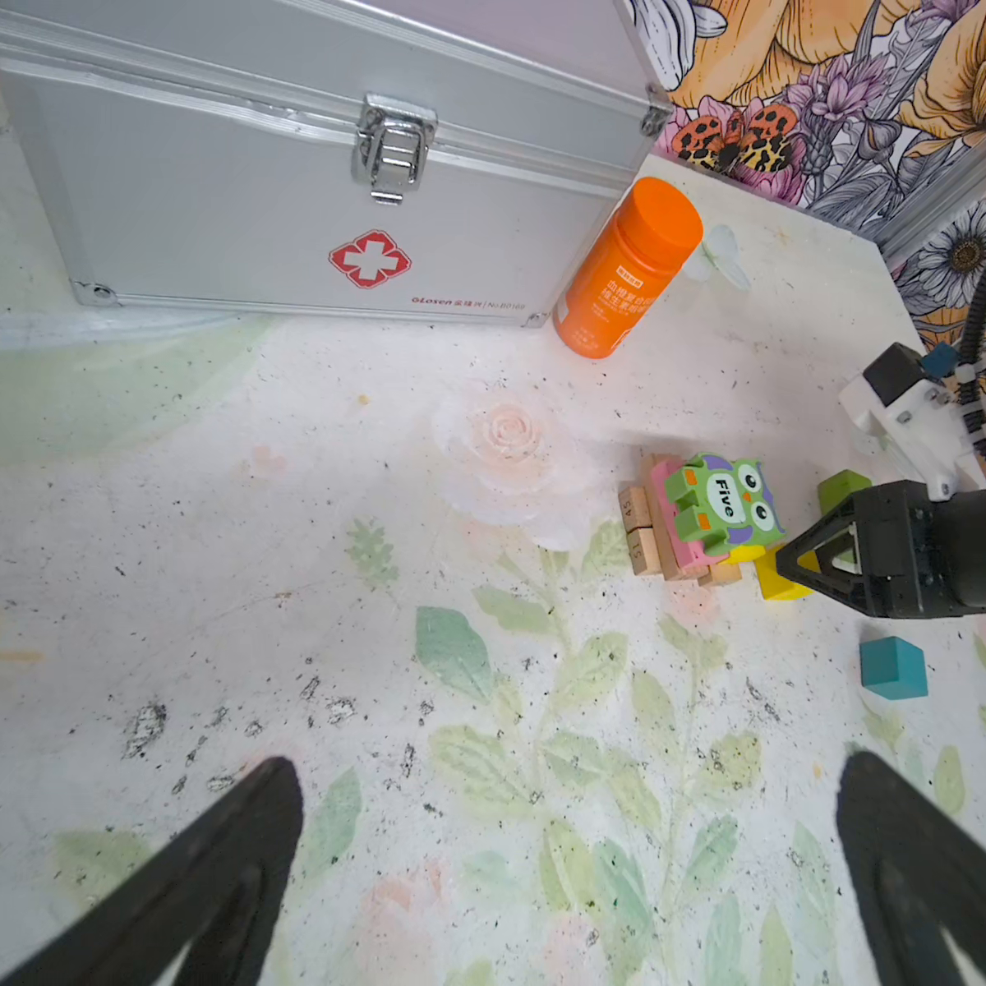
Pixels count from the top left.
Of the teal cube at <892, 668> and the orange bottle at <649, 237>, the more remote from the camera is the teal cube.
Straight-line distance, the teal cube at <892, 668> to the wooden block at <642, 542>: 20.3 cm.
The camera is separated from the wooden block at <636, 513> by 34.8 cm.
